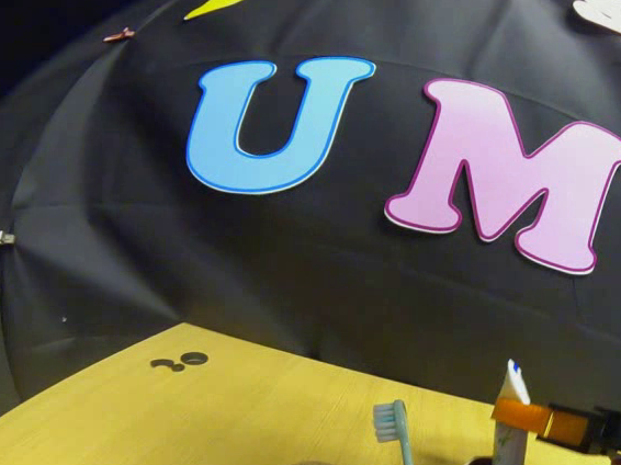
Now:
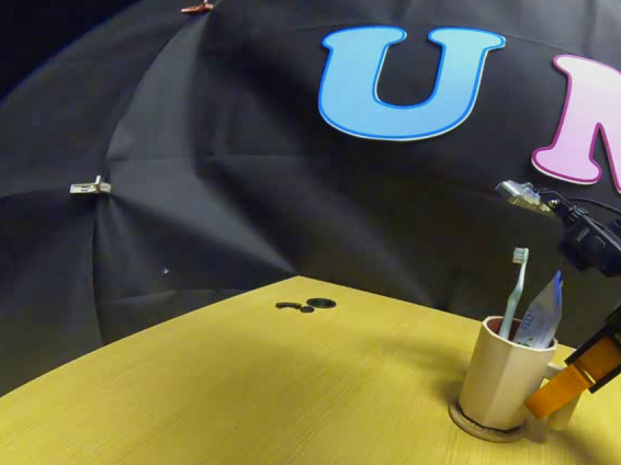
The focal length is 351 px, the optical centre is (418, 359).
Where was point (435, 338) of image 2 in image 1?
[295, 393]
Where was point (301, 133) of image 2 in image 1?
[174, 182]
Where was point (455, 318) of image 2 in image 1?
[322, 369]
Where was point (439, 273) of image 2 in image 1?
[302, 323]
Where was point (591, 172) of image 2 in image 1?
[450, 219]
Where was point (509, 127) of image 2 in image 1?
[366, 172]
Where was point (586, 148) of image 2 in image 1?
[446, 191]
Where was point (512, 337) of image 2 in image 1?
moved
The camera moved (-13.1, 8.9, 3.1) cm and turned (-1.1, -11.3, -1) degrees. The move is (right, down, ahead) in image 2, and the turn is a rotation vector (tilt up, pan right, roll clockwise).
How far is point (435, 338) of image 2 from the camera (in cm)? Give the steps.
Same point in image 1: (295, 393)
Lens distortion: too large to triangulate
Depth ≈ 56.9 cm
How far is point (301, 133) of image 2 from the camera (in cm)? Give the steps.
Same point in image 1: (174, 182)
Lens distortion: too large to triangulate
Depth ≈ 50.0 cm
